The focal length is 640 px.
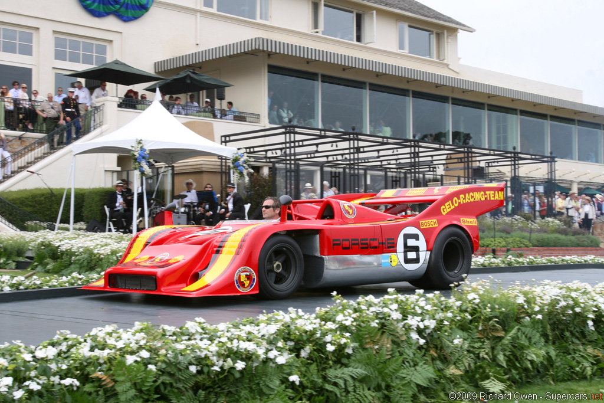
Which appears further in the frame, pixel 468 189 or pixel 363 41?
pixel 363 41

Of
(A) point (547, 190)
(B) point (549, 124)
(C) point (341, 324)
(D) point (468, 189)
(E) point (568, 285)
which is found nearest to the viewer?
(C) point (341, 324)

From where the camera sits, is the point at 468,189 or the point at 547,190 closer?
the point at 468,189

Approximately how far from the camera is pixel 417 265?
8461 mm

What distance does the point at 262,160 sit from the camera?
21.1m

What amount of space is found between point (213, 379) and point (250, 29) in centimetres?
2643

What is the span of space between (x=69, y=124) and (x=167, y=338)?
58.9 feet

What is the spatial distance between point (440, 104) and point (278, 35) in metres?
9.75

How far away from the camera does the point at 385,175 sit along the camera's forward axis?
74.8 feet

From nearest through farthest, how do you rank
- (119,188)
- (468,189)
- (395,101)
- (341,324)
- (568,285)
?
(341,324) → (568,285) → (468,189) → (119,188) → (395,101)

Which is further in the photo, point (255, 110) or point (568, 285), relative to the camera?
point (255, 110)

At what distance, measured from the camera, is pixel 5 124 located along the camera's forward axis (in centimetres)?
1989

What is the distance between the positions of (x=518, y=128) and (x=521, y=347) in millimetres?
34942

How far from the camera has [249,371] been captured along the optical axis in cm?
379

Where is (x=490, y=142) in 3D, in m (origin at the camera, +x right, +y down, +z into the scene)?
(10.67, -3.34, 36.41)

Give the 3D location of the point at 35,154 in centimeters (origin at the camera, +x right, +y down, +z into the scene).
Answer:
(-820, -143, 1978)

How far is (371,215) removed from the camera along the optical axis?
27.3 ft

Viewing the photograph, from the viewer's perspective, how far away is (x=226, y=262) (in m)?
6.75

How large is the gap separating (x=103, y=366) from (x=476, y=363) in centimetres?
266

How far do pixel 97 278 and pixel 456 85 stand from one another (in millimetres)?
26844

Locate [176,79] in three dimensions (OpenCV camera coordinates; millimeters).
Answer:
(-4319, -4188, 22047)

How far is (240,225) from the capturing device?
300 inches

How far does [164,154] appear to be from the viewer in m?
17.0
